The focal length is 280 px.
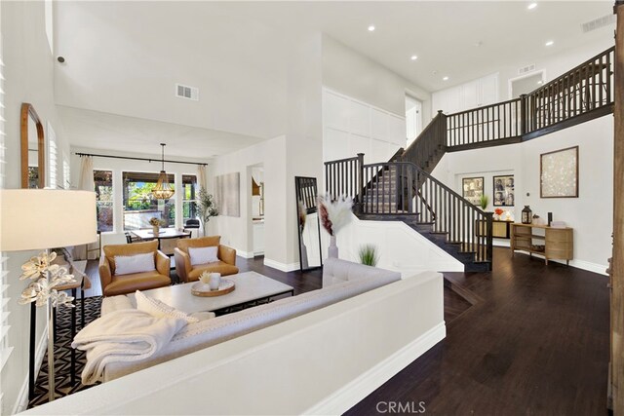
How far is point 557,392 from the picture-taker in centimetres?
205

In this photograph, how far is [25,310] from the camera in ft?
7.05

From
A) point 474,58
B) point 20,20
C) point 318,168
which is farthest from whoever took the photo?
point 474,58

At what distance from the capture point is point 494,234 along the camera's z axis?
7.83m

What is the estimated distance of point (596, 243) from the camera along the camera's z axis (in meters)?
5.03

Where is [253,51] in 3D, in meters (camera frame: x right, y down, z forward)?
(-1.13, -3.01, 5.40)

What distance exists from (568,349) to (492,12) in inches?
249

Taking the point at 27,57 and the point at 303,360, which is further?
the point at 27,57

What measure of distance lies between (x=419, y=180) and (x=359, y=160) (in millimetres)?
1213

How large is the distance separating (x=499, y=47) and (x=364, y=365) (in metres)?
8.52

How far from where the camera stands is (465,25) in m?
6.19

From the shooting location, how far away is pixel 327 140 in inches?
248

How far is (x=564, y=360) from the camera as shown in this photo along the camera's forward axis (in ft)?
7.93

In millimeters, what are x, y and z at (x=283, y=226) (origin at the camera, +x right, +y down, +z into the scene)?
(-578, 372, 5652)

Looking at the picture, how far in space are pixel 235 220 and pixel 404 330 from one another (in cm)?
578

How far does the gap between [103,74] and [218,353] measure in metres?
4.45

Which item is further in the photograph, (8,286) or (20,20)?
(20,20)

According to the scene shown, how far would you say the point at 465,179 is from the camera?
8305 millimetres

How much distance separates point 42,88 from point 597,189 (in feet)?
26.7

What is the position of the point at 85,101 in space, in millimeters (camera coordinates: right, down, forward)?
(-3094, -1450, 3838)

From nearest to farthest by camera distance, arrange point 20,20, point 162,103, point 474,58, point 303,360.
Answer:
point 303,360
point 20,20
point 162,103
point 474,58

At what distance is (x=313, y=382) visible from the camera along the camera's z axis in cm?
161

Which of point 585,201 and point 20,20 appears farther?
point 585,201
